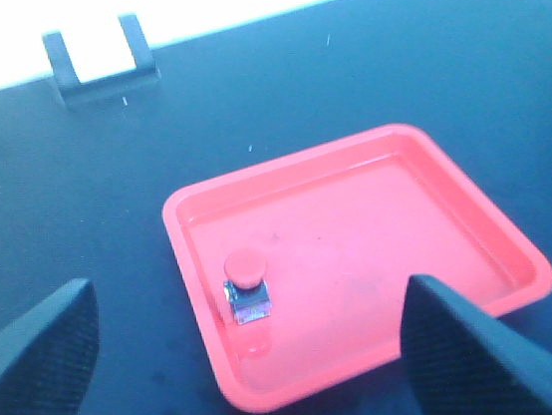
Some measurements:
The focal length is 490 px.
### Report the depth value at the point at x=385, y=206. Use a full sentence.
The estimated depth of the point at x=385, y=206 from the camera is 57.3 centimetres.

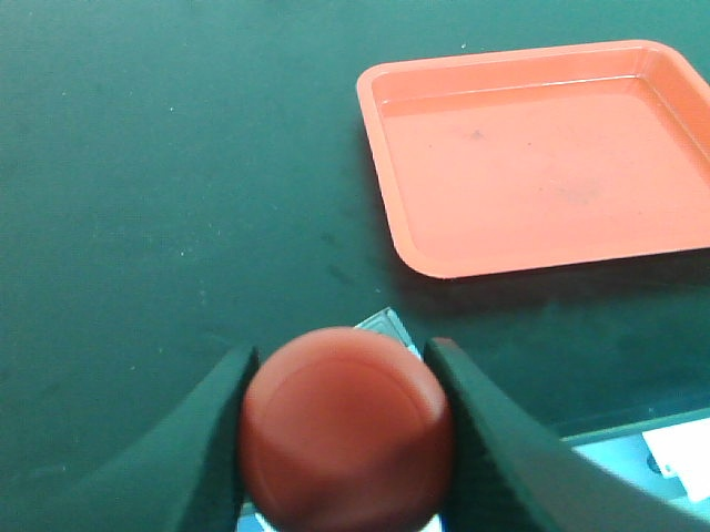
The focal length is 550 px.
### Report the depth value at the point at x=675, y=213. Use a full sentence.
The estimated depth of the point at x=675, y=213 from the camera is 46.6 centimetres.

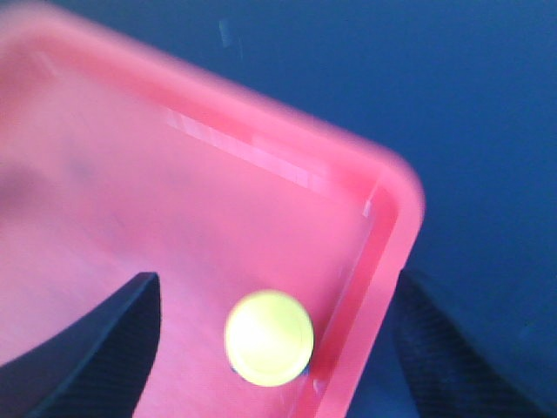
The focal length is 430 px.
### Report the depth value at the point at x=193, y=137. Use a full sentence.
The estimated depth of the point at x=193, y=137 from the camera is 31.7 centimetres.

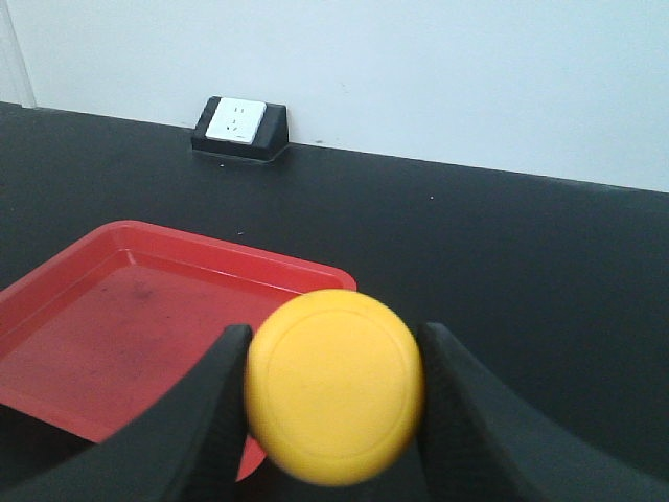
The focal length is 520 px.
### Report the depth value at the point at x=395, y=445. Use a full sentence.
The estimated depth of the point at x=395, y=445 from the camera is 7.2 centimetres.

